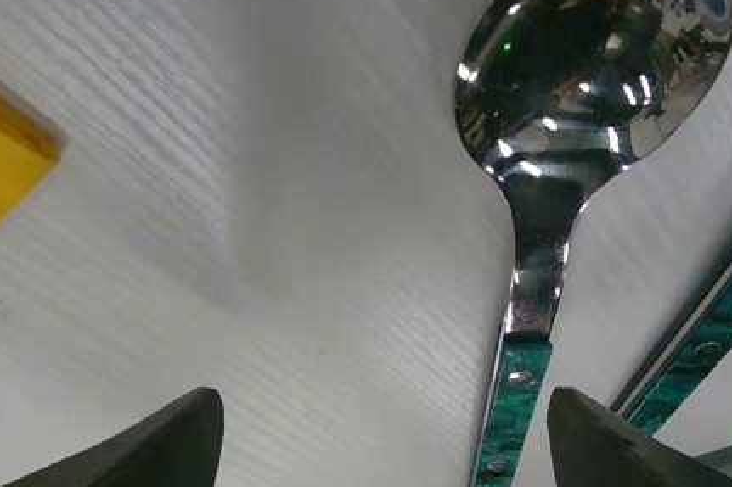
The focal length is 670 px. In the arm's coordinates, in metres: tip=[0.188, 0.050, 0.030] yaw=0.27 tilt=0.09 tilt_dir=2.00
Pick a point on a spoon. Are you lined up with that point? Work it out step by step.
Spoon: at (602, 44)
Where the gripper would land: (386, 322)
Offset right in the image ≈ 0.032 m
Offset up in the image ≈ 0.078 m
Image right, in the arm's axes = (cos(yaw), sin(yaw)) = (cos(0.27), sin(0.27)) = (0.964, 0.267)
Image up, in the arm's axes = (-sin(yaw), cos(yaw)) = (-0.267, 0.964)
Move = offset right · image right + offset up · image up = 0.032 · (0.964, 0.267) + 0.078 · (-0.267, 0.964) = (0.010, 0.084) m
Goal = tip + move = (0.188, 0.050) + (0.010, 0.084) = (0.198, 0.134) m
Length of the move = √(0.010² + 0.084²) = 0.085 m
Lined up (within 0.02 m)? 0.085 ≥ 0.02, so no
